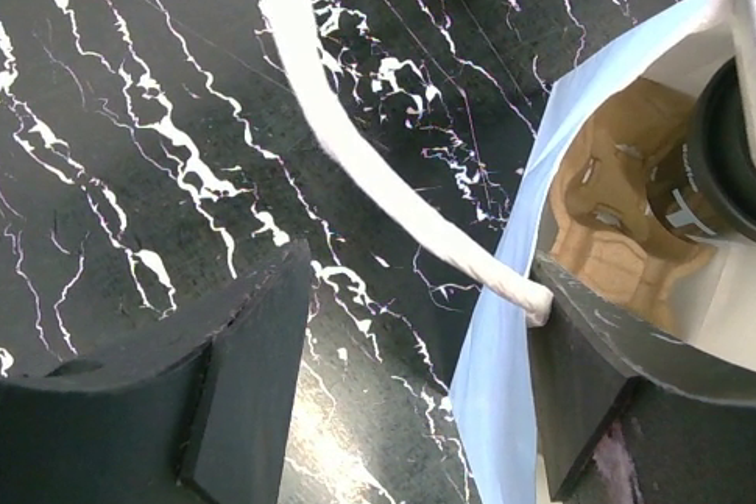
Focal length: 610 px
[request] Could you tell me how far to the left or right the brown cup carrier is from the fingers (mm)? Count right as positive.
[reply] 107
[request] Along the direction of approach, how far does the brown cup carrier lie ahead of the tips (mm)?
[reply] 116
